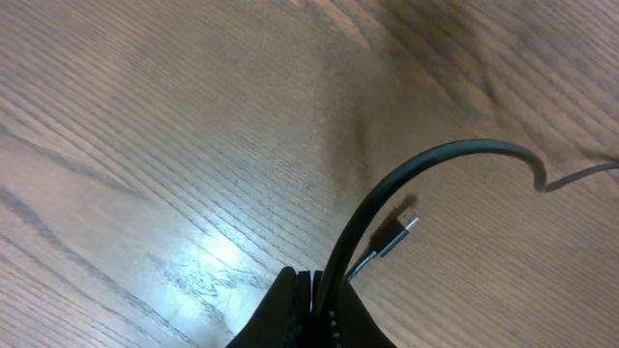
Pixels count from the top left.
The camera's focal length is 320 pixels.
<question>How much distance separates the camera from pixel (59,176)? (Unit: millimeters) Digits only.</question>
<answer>228</answer>
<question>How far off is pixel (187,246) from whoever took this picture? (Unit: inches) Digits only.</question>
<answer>9.1</answer>
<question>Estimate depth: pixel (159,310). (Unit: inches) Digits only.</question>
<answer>9.2</answer>
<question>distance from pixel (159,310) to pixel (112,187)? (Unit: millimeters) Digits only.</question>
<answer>98</answer>
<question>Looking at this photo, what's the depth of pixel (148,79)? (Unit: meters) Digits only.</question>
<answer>0.228</answer>
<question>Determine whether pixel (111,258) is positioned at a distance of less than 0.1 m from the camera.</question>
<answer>no</answer>
